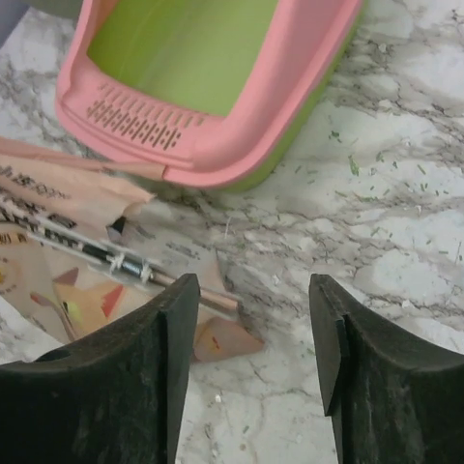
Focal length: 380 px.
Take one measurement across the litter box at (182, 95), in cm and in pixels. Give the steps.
True size ≈ 27.2 cm
Edge pixels: (57, 95), (319, 95)
Size in pixels = 319 − 57 = 262 px
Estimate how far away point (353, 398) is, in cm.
8.6
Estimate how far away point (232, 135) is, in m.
0.316
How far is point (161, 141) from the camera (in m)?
0.346
